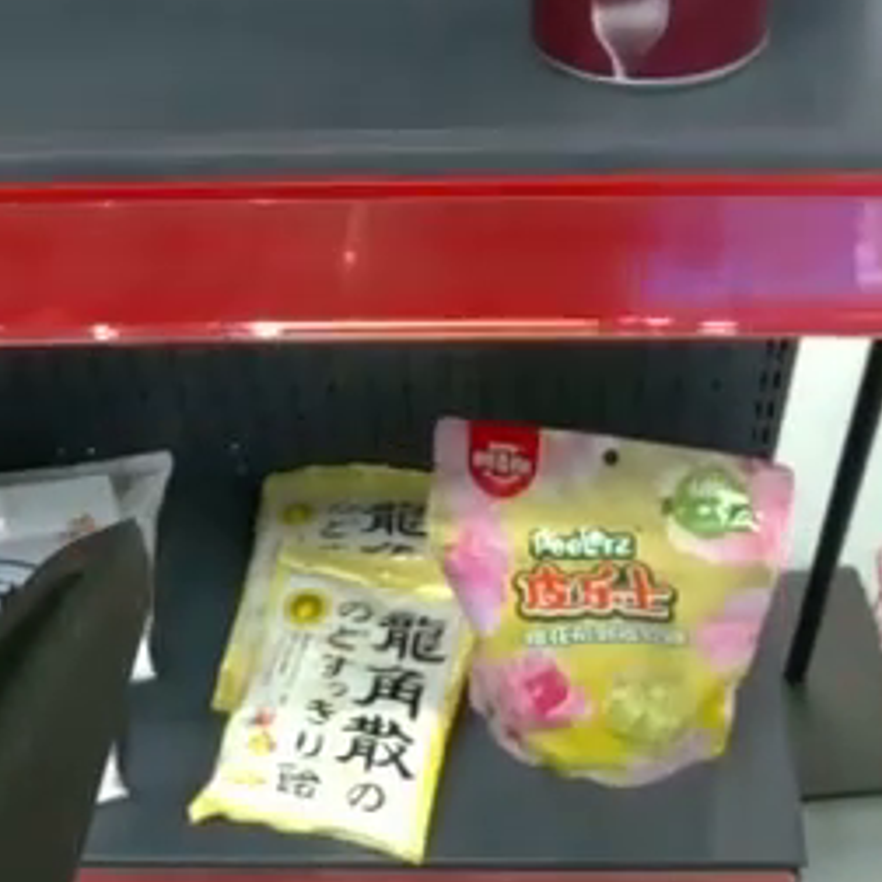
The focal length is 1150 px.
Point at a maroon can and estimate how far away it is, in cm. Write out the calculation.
Location: (635, 36)
Edges: (537, 28), (768, 28)
Size in pixels = 768 - 537 = 231 px
Actual size: about 6.0 cm
Distance from the camera = focal length * actual size / size in pixels = 1150 * 6.0 / 231 = 29.9 cm
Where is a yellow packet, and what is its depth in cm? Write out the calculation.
Location: (334, 740)
Edges: (252, 676), (450, 722)
Size in pixels = sqrt((450 - 252)^2 + (722 - 676)^2) = 203 px
Actual size: about 11.8 cm
Distance from the camera = focal length * actual size / size in pixels = 1150 * 11.8 / 203 = 66.8 cm
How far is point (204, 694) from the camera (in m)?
0.694
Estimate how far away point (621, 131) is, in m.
0.285
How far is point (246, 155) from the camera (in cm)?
28.7
